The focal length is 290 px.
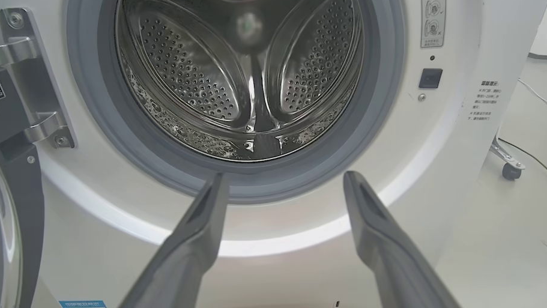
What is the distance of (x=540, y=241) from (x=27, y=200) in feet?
3.498

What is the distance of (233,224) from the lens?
40.1 cm

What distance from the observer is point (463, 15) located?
27.1cm

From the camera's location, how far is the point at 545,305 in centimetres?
58.0

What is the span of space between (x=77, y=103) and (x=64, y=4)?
98 mm

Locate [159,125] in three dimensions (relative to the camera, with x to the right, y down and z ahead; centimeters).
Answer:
(-13.6, -3.4, 35.0)

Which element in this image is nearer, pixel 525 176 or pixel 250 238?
pixel 250 238

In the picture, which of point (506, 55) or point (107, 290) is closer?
point (506, 55)

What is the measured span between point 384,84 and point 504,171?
973 mm

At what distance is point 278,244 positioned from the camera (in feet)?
1.406

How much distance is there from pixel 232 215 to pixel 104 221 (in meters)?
0.156

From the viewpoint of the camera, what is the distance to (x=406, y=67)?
0.303 m

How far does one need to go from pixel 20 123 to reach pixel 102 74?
3.39 inches

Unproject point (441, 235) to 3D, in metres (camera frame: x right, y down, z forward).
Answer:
(0.248, 0.121, 0.418)

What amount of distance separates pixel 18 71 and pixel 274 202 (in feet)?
1.016

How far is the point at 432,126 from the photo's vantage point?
12.84 inches

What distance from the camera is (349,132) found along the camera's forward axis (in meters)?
0.346

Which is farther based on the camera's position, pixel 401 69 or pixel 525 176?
pixel 525 176

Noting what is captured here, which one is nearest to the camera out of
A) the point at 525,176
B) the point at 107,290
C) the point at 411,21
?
the point at 411,21

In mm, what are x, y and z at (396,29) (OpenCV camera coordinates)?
(122, -123, 280)

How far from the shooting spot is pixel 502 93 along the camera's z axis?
0.307m

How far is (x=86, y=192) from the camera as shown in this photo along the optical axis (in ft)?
1.161

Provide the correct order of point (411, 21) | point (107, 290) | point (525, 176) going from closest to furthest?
point (411, 21) → point (107, 290) → point (525, 176)
